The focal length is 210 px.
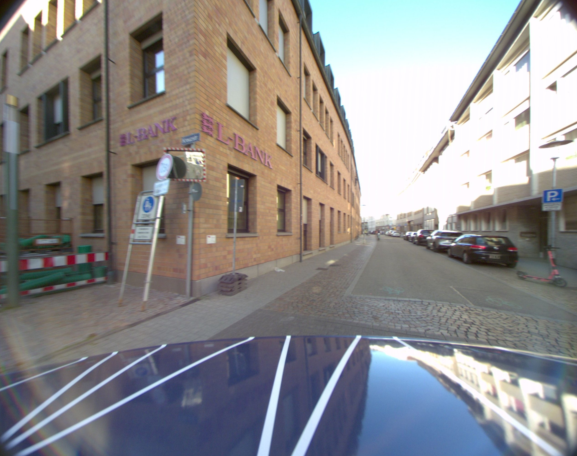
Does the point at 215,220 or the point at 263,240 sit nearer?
the point at 215,220

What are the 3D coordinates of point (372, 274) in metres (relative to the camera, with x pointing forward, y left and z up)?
(7.73, -3.13, -1.74)

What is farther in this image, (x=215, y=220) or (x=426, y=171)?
(x=426, y=171)

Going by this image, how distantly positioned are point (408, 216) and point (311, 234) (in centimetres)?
4940

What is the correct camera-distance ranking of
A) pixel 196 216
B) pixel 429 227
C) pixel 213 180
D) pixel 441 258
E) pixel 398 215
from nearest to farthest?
pixel 196 216
pixel 213 180
pixel 441 258
pixel 429 227
pixel 398 215

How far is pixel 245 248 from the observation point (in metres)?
6.65

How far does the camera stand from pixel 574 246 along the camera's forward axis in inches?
334

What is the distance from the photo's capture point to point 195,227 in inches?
194

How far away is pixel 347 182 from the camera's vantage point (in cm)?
2427

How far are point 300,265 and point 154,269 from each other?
6080 millimetres

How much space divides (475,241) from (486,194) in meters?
8.18

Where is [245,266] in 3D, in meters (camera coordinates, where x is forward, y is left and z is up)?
(6.68, 1.38, -1.25)

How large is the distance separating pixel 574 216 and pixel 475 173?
8.83 metres

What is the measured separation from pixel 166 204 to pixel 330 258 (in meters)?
9.50

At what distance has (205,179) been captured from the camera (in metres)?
5.22

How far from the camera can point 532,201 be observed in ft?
32.6

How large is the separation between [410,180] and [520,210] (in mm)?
47952

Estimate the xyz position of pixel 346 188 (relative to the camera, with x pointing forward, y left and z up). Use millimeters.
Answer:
(23609, -6580, 4491)

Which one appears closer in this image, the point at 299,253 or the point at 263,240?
the point at 263,240

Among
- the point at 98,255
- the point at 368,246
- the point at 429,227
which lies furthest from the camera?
the point at 429,227

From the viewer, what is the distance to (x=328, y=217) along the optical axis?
52.6 feet

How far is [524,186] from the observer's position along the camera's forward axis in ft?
36.2

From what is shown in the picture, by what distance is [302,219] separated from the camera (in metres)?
10.2
